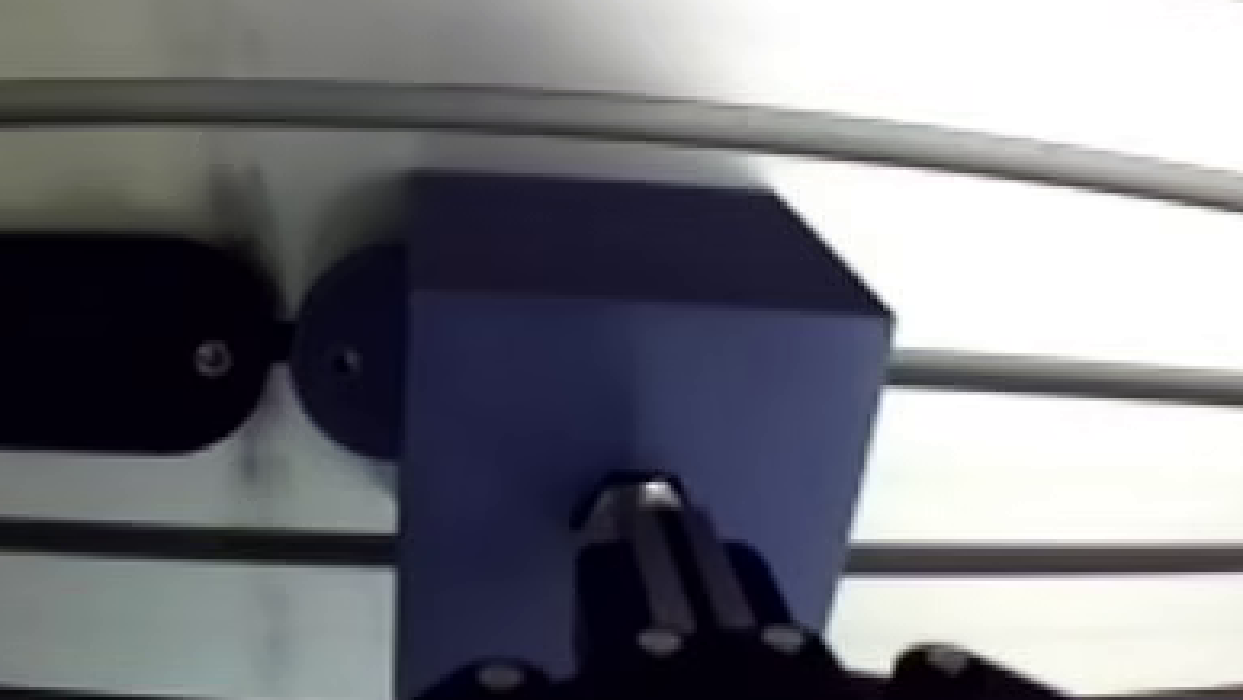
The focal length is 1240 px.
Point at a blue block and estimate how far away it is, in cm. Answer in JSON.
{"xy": [643, 325], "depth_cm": 17.9}
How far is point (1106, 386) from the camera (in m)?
0.267
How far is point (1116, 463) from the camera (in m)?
0.272
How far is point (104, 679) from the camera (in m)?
0.292
